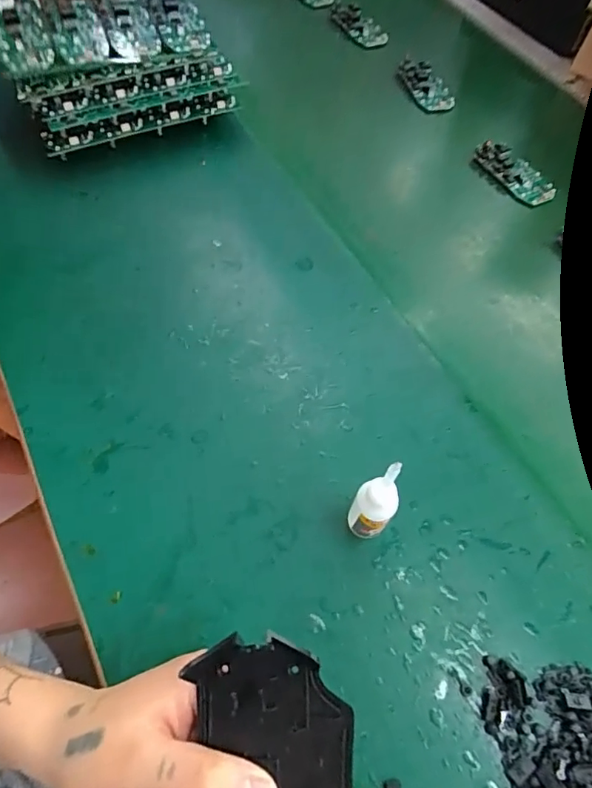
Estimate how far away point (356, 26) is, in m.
0.65
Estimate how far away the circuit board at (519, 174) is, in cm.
52.3
